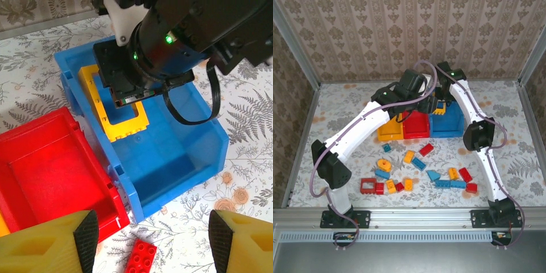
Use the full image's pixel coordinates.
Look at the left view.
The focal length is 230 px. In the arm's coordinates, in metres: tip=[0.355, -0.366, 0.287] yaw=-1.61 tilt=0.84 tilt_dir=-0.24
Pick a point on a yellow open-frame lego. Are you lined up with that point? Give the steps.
Yellow open-frame lego: at (114, 112)
Going straight down, the gripper lands at: (116, 224)
Offset right in the picture ≈ -0.010 m
Offset up in the picture ≈ 0.181 m
Picture right, in the arm's axes = (cos(yaw), sin(yaw)) = (cos(-1.61), sin(-1.61)) = (-0.039, -0.999)
Picture up, in the arm's axes = (-sin(yaw), cos(yaw)) = (0.999, -0.039)
Move = offset right × picture right + offset up × picture up = -0.010 × (-0.039, -0.999) + 0.181 × (0.999, -0.039) = (0.181, 0.003) m
Target = tip + move = (0.355, -0.366) + (0.181, 0.003) = (0.536, -0.363) m
Distance to move = √(0.181² + 0.003²) = 0.181 m
Lined up (within 0.02 m)? 0.181 ≥ 0.02, so no
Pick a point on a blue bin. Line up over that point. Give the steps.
Blue bin: at (205, 155)
Going straight down, the gripper lands at: (116, 224)
Offset right in the picture ≈ 0.130 m
Offset up in the picture ≈ 0.098 m
Picture right, in the arm's axes = (cos(yaw), sin(yaw)) = (cos(-1.61), sin(-1.61)) = (-0.039, -0.999)
Picture up, in the arm's axes = (-sin(yaw), cos(yaw)) = (0.999, -0.039)
Move = offset right × picture right + offset up × picture up = 0.130 × (-0.039, -0.999) + 0.098 × (0.999, -0.039) = (0.093, -0.134) m
Target = tip + move = (0.355, -0.366) + (0.093, -0.134) = (0.448, -0.500) m
Distance to move = √(0.093² + (-0.134)²) = 0.163 m
Lined up already (within 0.02 m)? 0.163 ≥ 0.02, so no
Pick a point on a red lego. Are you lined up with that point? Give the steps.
Red lego: at (140, 259)
Going straight down, the gripper lands at: (116, 224)
Offset right in the picture ≈ 0.037 m
Offset up in the picture ≈ -0.046 m
Picture right, in the arm's axes = (cos(yaw), sin(yaw)) = (cos(-1.61), sin(-1.61)) = (-0.039, -0.999)
Picture up, in the arm's axes = (-sin(yaw), cos(yaw)) = (0.999, -0.039)
Move = offset right × picture right + offset up × picture up = 0.037 × (-0.039, -0.999) + (-0.046) × (0.999, -0.039) = (-0.047, -0.035) m
Target = tip + move = (0.355, -0.366) + (-0.047, -0.035) = (0.308, -0.401) m
Distance to move = √((-0.047)² + (-0.035)²) = 0.059 m
Lined up (within 0.02 m)? 0.059 ≥ 0.02, so no
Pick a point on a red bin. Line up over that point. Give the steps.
Red bin: at (49, 173)
Going straight down, the gripper lands at: (116, 224)
Offset right in the picture ≈ -0.102 m
Offset up in the picture ≈ 0.073 m
Picture right, in the arm's axes = (cos(yaw), sin(yaw)) = (cos(-1.61), sin(-1.61)) = (-0.039, -0.999)
Picture up, in the arm's axes = (-sin(yaw), cos(yaw)) = (0.999, -0.039)
Move = offset right × picture right + offset up × picture up = -0.102 × (-0.039, -0.999) + 0.073 × (0.999, -0.039) = (0.077, 0.099) m
Target = tip + move = (0.355, -0.366) + (0.077, 0.099) = (0.432, -0.267) m
Distance to move = √(0.077² + 0.099²) = 0.125 m
Lined up already (within 0.02 m)? 0.125 ≥ 0.02, so no
